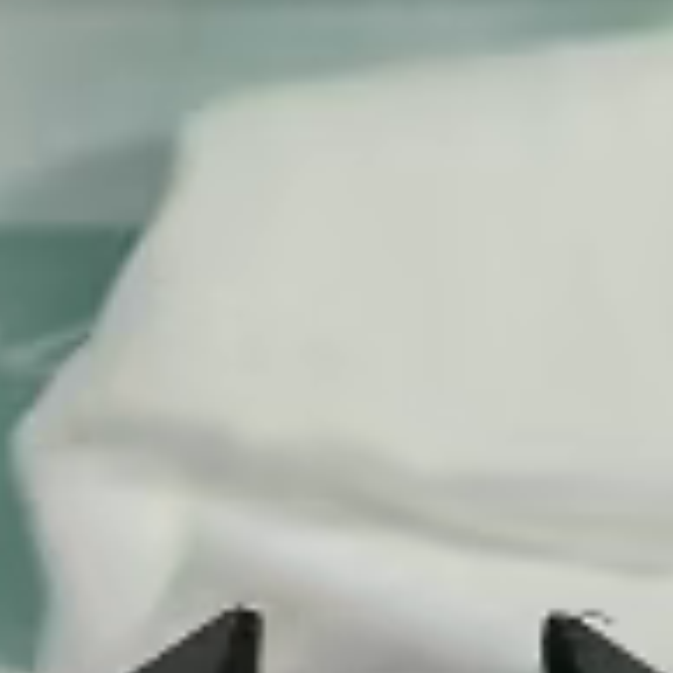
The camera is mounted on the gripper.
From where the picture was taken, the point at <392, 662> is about 31.7 centimetres away.
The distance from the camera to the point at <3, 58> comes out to 22.7 centimetres.
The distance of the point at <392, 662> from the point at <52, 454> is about 9.5 centimetres.
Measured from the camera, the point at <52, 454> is 25.2 centimetres away.
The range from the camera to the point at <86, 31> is 23.5 centimetres.
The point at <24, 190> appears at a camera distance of 23.5 centimetres.
